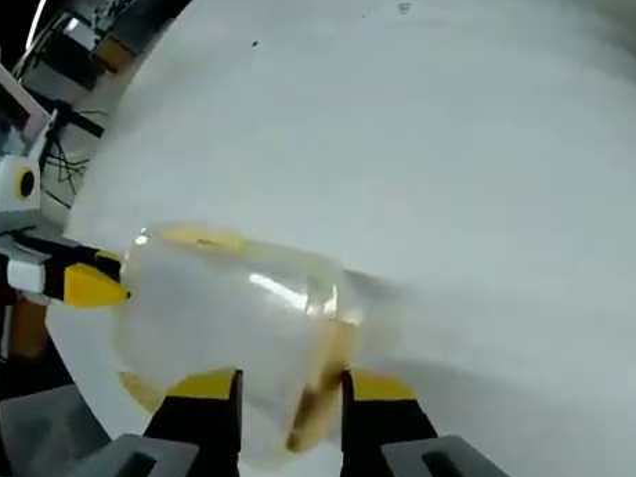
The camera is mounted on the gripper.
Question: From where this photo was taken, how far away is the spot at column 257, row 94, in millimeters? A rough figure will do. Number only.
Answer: 295

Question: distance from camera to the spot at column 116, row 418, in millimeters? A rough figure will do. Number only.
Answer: 255

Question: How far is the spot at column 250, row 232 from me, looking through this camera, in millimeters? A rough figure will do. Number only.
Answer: 240

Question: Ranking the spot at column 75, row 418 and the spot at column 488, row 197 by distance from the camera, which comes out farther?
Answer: spot at column 75, row 418

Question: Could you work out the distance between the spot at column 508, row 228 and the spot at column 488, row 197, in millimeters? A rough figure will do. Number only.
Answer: 25

